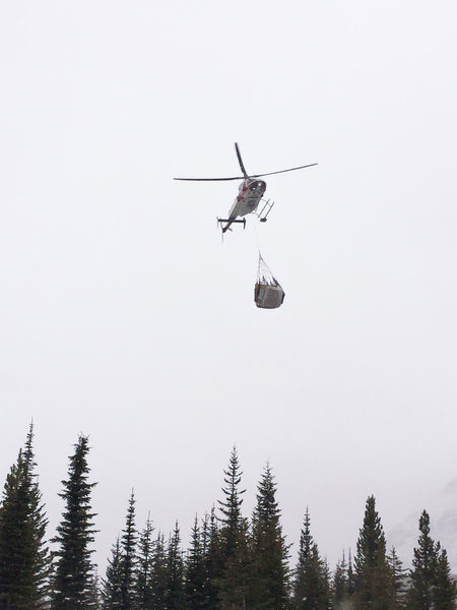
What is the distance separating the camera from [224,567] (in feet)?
190

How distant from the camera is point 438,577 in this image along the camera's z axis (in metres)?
63.4

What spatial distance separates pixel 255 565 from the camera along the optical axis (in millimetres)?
48656

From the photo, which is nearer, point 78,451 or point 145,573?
point 78,451

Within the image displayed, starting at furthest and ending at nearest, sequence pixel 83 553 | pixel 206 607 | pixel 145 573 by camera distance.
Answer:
pixel 145 573 > pixel 206 607 > pixel 83 553

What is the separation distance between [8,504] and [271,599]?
2047 centimetres

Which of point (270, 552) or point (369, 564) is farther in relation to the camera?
point (369, 564)

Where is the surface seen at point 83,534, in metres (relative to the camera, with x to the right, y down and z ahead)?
(-10.73, 16.98, 48.66)

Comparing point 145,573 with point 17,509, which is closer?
point 17,509

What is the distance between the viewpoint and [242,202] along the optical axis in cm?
4241

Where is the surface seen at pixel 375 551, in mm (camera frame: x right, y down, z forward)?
(16309, 27369, 72938)

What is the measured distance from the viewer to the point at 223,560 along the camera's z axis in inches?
2297

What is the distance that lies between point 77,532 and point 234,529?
16.9 meters

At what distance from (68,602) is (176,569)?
20226mm

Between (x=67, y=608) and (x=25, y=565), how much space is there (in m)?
9.56

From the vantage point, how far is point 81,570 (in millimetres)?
48062

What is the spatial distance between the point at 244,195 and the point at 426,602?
52395 mm

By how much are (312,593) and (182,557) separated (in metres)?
22.3

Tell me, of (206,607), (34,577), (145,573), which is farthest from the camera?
(145,573)

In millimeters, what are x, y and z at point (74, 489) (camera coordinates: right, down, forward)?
(-11494, 13770, 49031)

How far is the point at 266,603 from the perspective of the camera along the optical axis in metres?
48.2

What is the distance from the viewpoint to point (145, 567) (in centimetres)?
7256

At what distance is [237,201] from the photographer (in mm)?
42406
